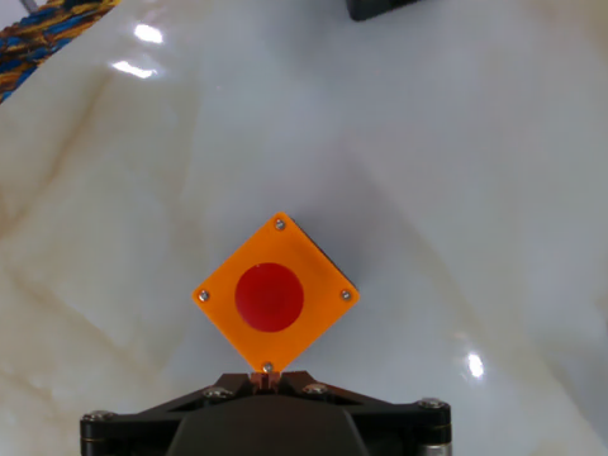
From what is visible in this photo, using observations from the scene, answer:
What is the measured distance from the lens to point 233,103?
0.42m

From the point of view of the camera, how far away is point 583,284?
396mm

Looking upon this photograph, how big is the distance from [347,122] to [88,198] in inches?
7.90

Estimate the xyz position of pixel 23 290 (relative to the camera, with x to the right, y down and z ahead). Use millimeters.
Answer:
(-213, 47, 423)

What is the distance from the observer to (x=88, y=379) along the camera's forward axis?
0.42 m

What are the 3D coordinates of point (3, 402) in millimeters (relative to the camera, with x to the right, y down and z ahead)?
(-227, 132, 420)

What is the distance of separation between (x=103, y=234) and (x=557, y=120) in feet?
1.09

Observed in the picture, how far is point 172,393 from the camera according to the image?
412 millimetres

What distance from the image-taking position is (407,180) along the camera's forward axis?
40.7 cm

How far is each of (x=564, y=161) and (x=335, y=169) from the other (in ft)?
0.50

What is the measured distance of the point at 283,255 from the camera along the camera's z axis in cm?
34.5

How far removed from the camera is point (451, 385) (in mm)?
398

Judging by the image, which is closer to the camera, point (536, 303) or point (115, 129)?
point (536, 303)

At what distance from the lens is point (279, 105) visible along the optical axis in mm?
415

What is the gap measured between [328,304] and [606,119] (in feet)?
0.75

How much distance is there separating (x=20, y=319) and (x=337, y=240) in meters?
0.25

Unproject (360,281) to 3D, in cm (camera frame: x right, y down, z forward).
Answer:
(4.0, 3.8, 40.6)

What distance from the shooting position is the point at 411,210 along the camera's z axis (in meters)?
0.41

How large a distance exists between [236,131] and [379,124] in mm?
103
